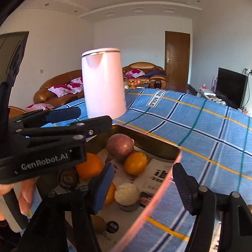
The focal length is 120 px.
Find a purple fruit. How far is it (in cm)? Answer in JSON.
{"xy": [120, 147], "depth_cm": 19.0}
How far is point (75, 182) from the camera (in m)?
0.157
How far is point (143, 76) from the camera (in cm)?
313.3
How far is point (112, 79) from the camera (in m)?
0.301
